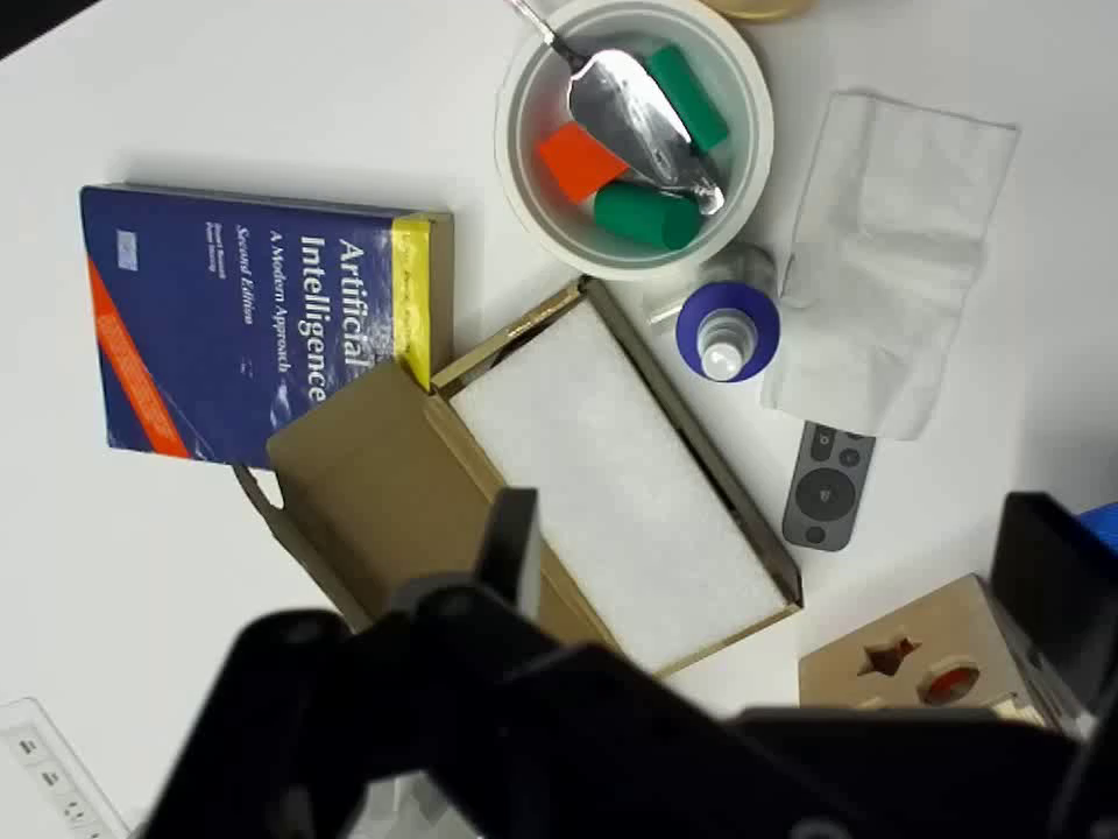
1. For an arm entering from the left edge of the camera's view, which of the dark-grey remote control or the thick blue book is first in line?
the thick blue book
2. If the thick blue book and the dark-grey remote control exchange spots in this image, where does the thick blue book sit relative to the dark-grey remote control, left or right?
right
